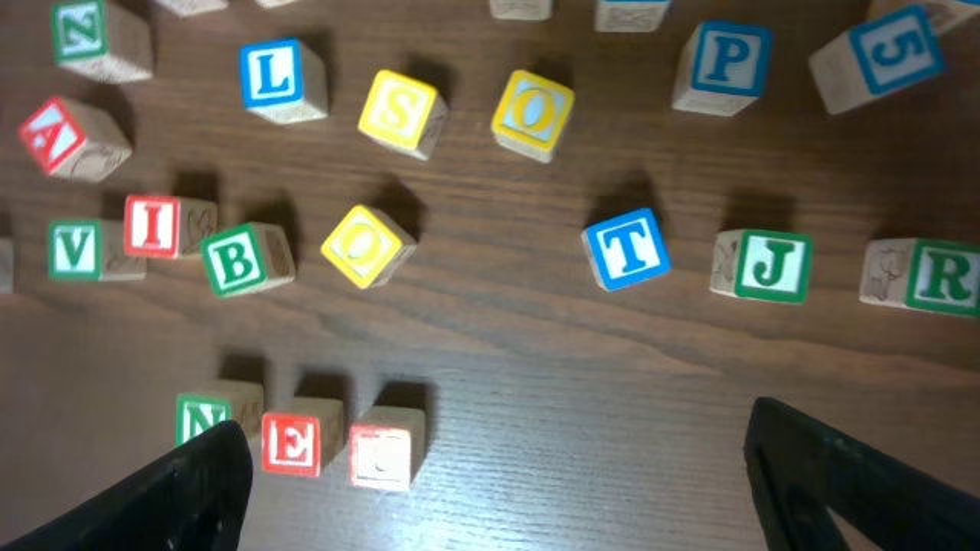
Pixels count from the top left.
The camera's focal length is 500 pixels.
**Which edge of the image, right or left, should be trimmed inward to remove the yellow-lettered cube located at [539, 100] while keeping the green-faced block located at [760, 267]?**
left

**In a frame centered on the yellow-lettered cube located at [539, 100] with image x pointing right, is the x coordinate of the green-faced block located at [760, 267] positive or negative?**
positive

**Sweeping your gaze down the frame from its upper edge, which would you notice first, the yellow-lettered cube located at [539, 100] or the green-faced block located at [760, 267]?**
the yellow-lettered cube

